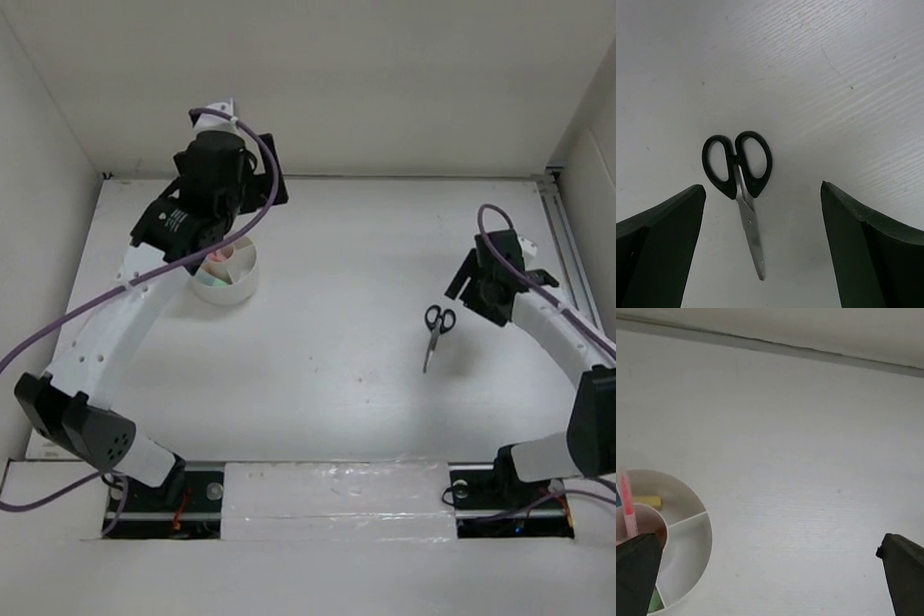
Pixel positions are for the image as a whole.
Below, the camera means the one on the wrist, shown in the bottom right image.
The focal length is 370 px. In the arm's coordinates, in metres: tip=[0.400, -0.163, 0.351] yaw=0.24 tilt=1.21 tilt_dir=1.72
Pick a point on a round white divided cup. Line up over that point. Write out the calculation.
Round white divided cup: at (689, 552)
Going straight down, the gripper lands at: (716, 594)
Error right in the picture ≈ -0.036 m
Error up in the picture ≈ 0.040 m
Picture right, in the arm's axes = (cos(yaw), sin(yaw)) = (cos(0.24), sin(0.24)) = (0.971, 0.238)
Picture up, in the arm's axes = (-sin(yaw), cos(yaw)) = (-0.238, 0.971)
Move = error right × picture right + error up × picture up = -0.036 × (0.971, 0.238) + 0.040 × (-0.238, 0.971) = (-0.044, 0.030) m
New position = tip + move = (0.400, -0.163) + (-0.044, 0.030) = (0.356, -0.133) m
Length of the move = √((-0.044)² + 0.030²) = 0.053 m
Lined up before moving (within 0.02 m)? 0.053 ≥ 0.02, so no
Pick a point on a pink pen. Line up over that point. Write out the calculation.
Pink pen: at (627, 505)
Going straight down, the gripper lands at: (716, 594)
Error right in the picture ≈ -0.094 m
Error up in the picture ≈ 0.070 m
Picture right, in the arm's axes = (cos(yaw), sin(yaw)) = (cos(0.24), sin(0.24)) = (0.971, 0.238)
Picture up, in the arm's axes = (-sin(yaw), cos(yaw)) = (-0.238, 0.971)
Move = error right × picture right + error up × picture up = -0.094 × (0.971, 0.238) + 0.070 × (-0.238, 0.971) = (-0.108, 0.046) m
New position = tip + move = (0.400, -0.163) + (-0.108, 0.046) = (0.292, -0.117) m
Length of the move = √((-0.108)² + 0.046²) = 0.117 m
Lined up before moving (within 0.02 m)? 0.117 ≥ 0.02, so no
